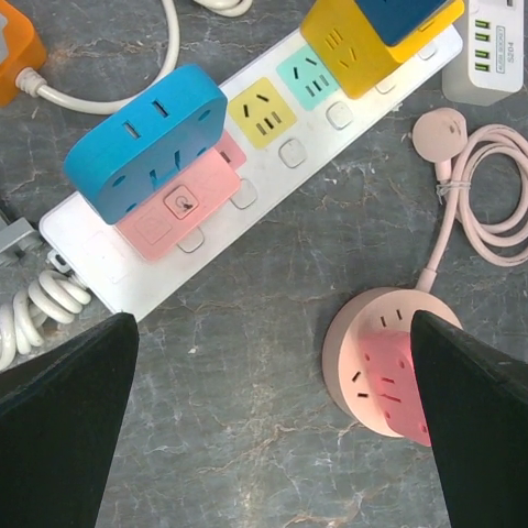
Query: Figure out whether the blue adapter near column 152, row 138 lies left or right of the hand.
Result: left
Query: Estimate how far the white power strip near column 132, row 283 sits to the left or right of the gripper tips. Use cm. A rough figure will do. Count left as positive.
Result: 8
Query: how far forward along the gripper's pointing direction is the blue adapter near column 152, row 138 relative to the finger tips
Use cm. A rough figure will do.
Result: 6
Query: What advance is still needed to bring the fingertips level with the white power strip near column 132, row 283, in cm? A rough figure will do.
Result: 8
